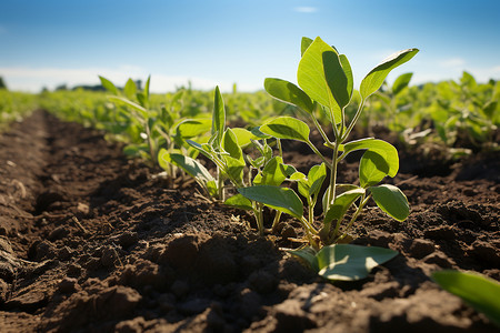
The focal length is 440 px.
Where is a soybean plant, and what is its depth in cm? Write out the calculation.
Location: (331, 101)
Endpoints: (329, 46), (336, 241)
Apparent span = √((336 − 329)² + (241 − 46)²) = 195 px
Physical span ≈ 18.8 cm
Distance from the camera = focal length × physical span ÷ apparent span = 440 × 18.8 ÷ 195 = 42.4 cm
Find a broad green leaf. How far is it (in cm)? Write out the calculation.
Location: (317, 76)
Endpoints: (310, 44), (336, 121)
Apparent span = √((336 − 310)² + (121 − 44)²) = 81 px
Physical span ≈ 7.5 cm
Distance from the camera = focal length × physical span ÷ apparent span = 440 × 7.5 ÷ 81 = 40.7 cm
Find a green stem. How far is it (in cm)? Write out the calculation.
Location: (355, 217)
Endpoints: (339, 240), (370, 194)
Apparent span = √((370 − 339)² + (240 − 194)²) = 55 px
Physical span ≈ 5.8 cm
Distance from the camera = focal length × physical span ÷ apparent span = 440 × 5.8 ÷ 55 = 46.4 cm
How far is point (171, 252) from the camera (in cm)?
42.0
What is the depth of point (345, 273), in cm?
35.9
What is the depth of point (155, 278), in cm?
39.9
